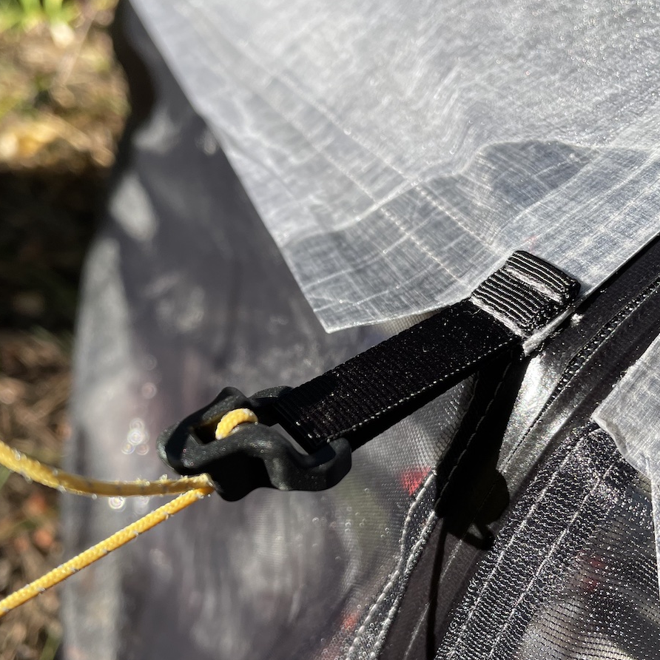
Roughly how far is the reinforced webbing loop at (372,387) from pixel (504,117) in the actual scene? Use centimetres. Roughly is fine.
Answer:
7 centimeters
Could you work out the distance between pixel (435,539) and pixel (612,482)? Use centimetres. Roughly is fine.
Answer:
4 centimeters
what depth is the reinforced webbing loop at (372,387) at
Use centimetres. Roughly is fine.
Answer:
19 centimeters
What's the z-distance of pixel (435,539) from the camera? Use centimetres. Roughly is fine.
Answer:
21 centimeters
